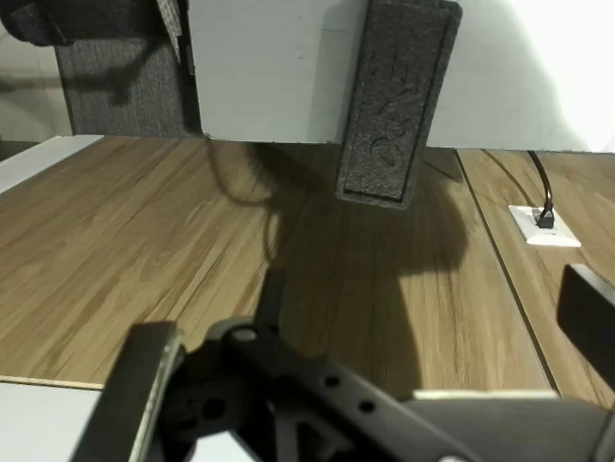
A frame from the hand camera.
(1) Depth to the eraser at pixel (394, 96), please.
Solution: Around 29.8 centimetres
(2) Distance of the adjoining wood panelling at pixel (109, 211) relative to point (270, 244)?
Solution: Around 32.7 centimetres
(3) Range to the adjoining wood panelling at pixel (109, 211)?
Solution: Around 92.6 centimetres
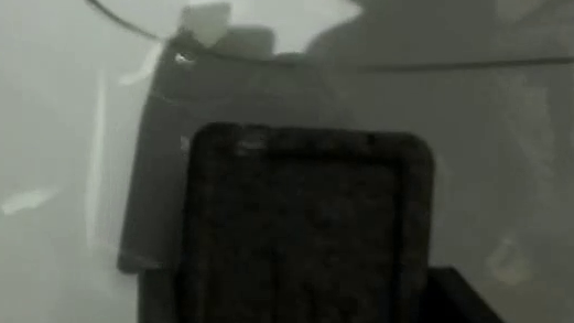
(4) Depth to point (291, 185), please.
Solution: Around 16.9 centimetres
(5) Distance of point (348, 265) relative to the eraser at pixel (307, 269)?
Solution: Around 0.8 centimetres
(6) Range to the eraser at pixel (307, 269)?
Solution: Around 16.8 centimetres
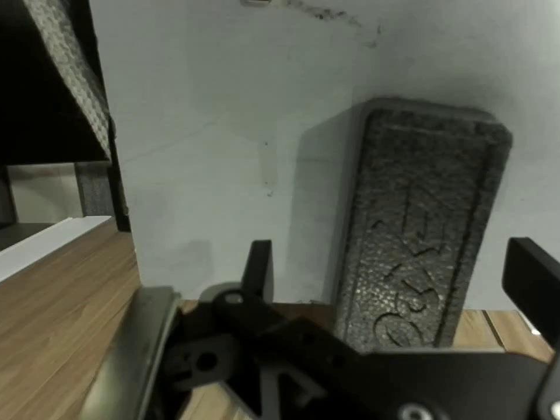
(7) Depth to the eraser at pixel (426, 192), please.
Solution: Around 15.9 centimetres
(8) Distance of point (504, 379) relative to point (518, 137)?
Solution: Around 12.1 centimetres
(9) Range to point (518, 137)?
Solution: Around 17.1 centimetres
